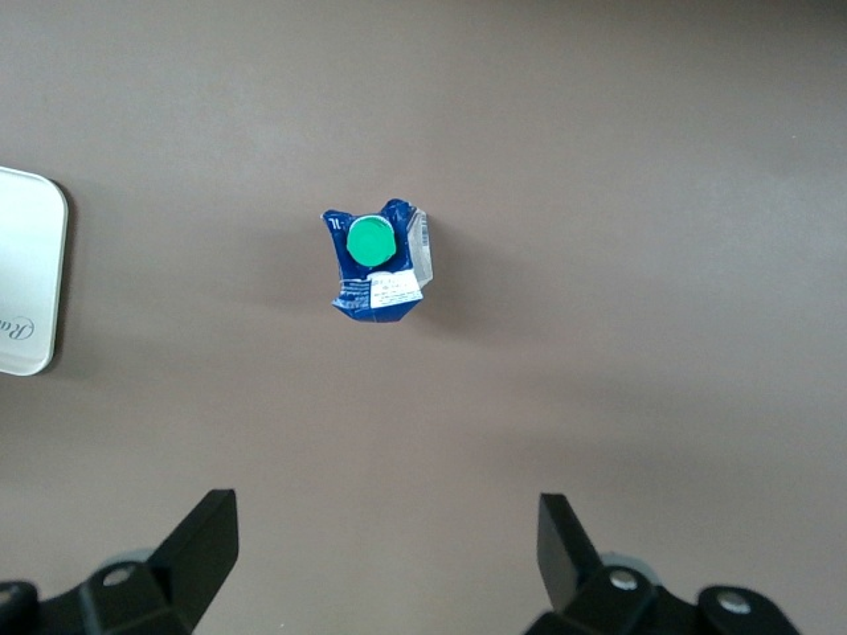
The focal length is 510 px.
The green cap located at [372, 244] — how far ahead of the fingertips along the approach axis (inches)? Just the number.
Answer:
7.3
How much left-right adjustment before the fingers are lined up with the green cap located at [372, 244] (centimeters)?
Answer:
left: 2.3
